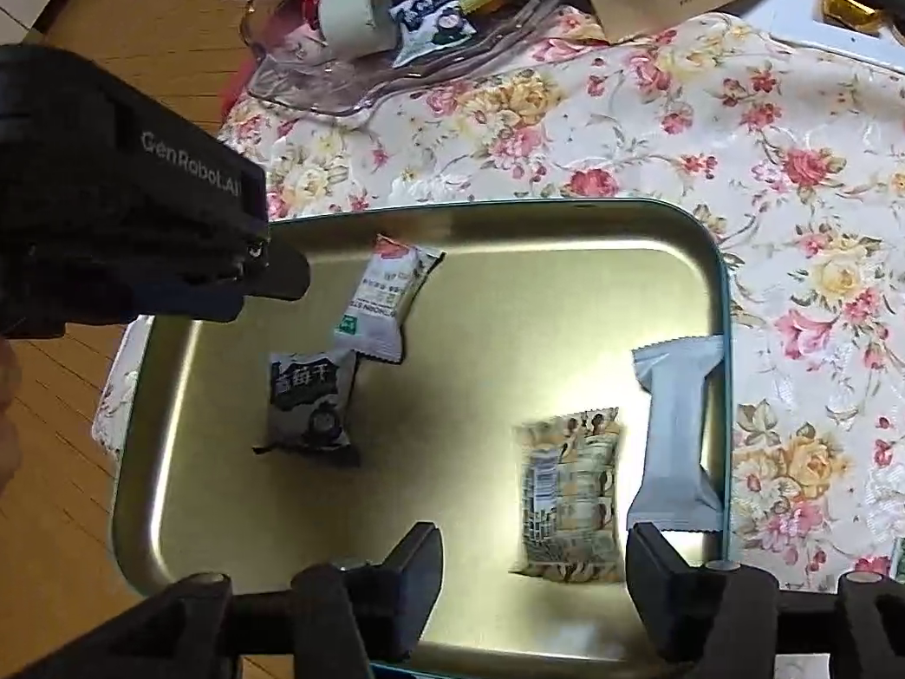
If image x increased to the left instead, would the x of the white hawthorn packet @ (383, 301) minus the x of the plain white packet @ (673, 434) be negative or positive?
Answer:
positive
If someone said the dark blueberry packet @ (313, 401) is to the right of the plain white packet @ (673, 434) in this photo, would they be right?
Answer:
no
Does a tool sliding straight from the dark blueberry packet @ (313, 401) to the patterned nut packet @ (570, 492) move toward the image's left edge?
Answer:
no
